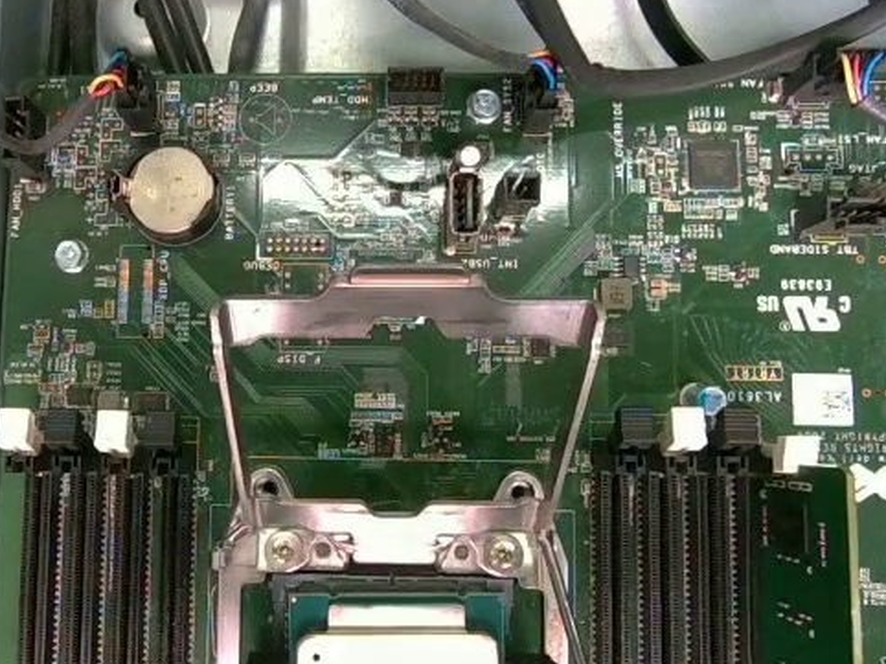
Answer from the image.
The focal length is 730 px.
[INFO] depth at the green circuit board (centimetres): 16.3
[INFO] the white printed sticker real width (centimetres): 1.3
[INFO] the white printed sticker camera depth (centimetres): 15.9
